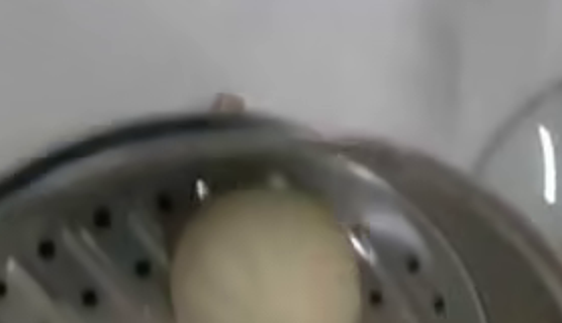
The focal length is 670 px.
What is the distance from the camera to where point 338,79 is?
16.98 inches

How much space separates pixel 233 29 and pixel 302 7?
46mm

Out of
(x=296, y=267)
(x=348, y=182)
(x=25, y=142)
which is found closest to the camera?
(x=296, y=267)

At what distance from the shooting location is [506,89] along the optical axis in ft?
1.580

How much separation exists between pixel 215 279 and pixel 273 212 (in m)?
0.033

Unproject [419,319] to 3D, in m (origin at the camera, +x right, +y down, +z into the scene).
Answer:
(0.062, 0.071, 0.297)

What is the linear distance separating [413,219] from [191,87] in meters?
0.173

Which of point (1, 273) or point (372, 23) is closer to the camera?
point (1, 273)

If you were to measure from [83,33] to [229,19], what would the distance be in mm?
86

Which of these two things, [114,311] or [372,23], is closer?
[114,311]

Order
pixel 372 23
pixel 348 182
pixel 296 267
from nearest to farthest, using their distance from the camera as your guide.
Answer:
pixel 296 267, pixel 348 182, pixel 372 23

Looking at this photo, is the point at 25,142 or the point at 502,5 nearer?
the point at 25,142

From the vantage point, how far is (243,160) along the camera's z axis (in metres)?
0.261

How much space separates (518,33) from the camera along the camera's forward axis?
0.482 m

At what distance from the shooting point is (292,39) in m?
0.418

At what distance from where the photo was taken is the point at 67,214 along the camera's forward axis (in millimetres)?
242

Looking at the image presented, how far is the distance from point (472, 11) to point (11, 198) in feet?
1.140

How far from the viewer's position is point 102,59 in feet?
1.259

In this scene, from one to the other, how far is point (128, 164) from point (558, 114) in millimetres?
359

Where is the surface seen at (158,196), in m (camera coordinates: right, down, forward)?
(-0.047, 0.014, 0.254)

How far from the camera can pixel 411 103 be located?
0.453 metres

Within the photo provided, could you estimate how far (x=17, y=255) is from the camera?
0.237 meters

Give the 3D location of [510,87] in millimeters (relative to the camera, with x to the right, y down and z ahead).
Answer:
(161, -51, 483)
